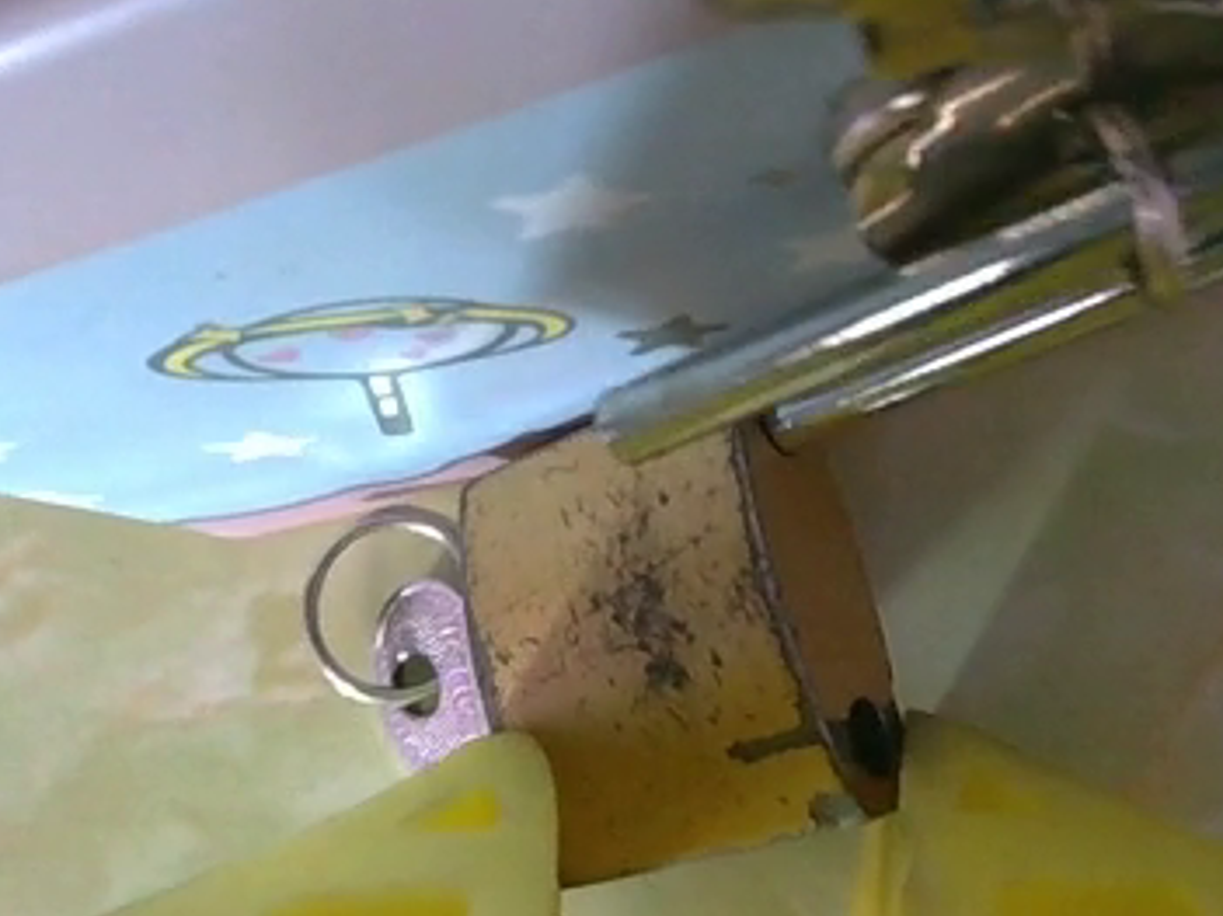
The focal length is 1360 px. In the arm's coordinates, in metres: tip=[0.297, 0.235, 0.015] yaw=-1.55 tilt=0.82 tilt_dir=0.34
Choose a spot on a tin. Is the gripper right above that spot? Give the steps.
Tin: pixel (33, 360)
Where the gripper would land: (725, 808)
Gap right in the picture ≈ -0.024 m
Gap up in the picture ≈ 0.023 m
Picture right, in the arm's axes = (cos(yaw), sin(yaw)) = (cos(-1.55), sin(-1.55)) = (0.021, -1.000)
Picture up, in the arm's axes = (-sin(yaw), cos(yaw)) = (1.000, 0.021)
Move = gap right × picture right + gap up × picture up = -0.024 × (0.021, -1.000) + 0.023 × (1.000, 0.021) = (0.022, 0.024) m
Goal = tip + move = (0.297, 0.235) + (0.022, 0.024) = (0.319, 0.259) m
Distance to move = √(0.022² + 0.024²) = 0.033 m
Lined up (within 0.02 m)? 0.033 ≥ 0.02, so no
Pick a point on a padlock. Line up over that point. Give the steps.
Padlock: pixel (674, 642)
Where the gripper would land: (725, 808)
Gap right in the picture ≈ 0.000 m
Gap up in the picture ≈ 0.010 m
Picture right, in the arm's axes = (cos(yaw), sin(yaw)) = (cos(-1.55), sin(-1.55)) = (0.021, -1.000)
Picture up, in the arm's axes = (-sin(yaw), cos(yaw)) = (1.000, 0.021)
Move = gap right × picture right + gap up × picture up = 0.000 × (0.021, -1.000) + 0.010 × (1.000, 0.021) = (0.010, 0.000) m
Goal = tip + move = (0.297, 0.235) + (0.010, 0.000) = (0.307, 0.235) m
Distance to move = √(0.010² + 0.000²) = 0.010 m
Lined up to begin with (within 0.02 m)? 0.010 < 0.02, so yes
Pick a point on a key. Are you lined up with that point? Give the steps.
Key: pixel (405, 660)
Where the gripper would land: (725, 808)
Gap right in the picture ≈ -0.030 m
Gap up in the picture ≈ 0.012 m
Picture right, in the arm's axes = (cos(yaw), sin(yaw)) = (cos(-1.55), sin(-1.55)) = (0.021, -1.000)
Picture up, in the arm's axes = (-sin(yaw), cos(yaw)) = (1.000, 0.021)
Move = gap right × picture right + gap up × picture up = -0.030 × (0.021, -1.000) + 0.012 × (1.000, 0.021) = (0.011, 0.030) m
Goal = tip + move = (0.297, 0.235) + (0.011, 0.030) = (0.308, 0.265) m
Distance to move = √(0.011² + 0.030²) = 0.032 m
Lined up (within 0.02 m)? 0.032 ≥ 0.02, so no
